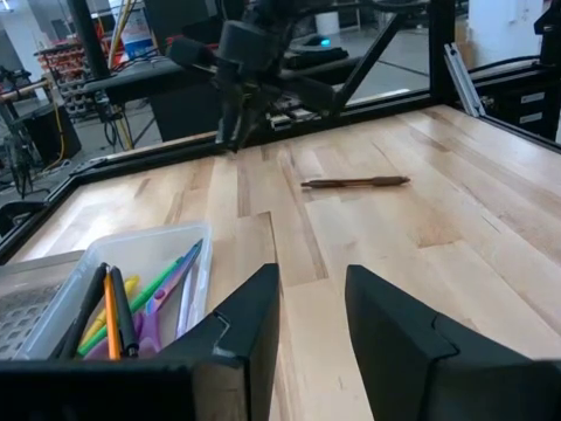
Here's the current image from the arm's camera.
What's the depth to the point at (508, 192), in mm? ~424 mm.
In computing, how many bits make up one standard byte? A standard byte is made up of eight bits.
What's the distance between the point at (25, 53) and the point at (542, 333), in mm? ~5284 mm.
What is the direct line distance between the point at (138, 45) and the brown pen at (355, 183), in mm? ~1084 mm.
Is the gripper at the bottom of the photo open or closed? It is open.
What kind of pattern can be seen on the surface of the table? The tabletop has a wood grain pattern made of light and darker planks.
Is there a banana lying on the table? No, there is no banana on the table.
